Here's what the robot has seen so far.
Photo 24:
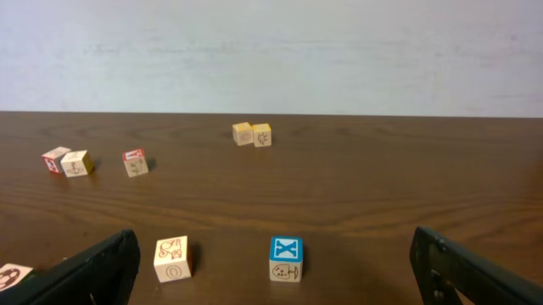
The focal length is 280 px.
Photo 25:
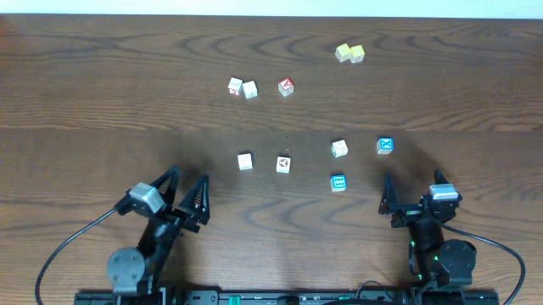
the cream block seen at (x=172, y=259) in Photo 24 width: 31 millimeters.
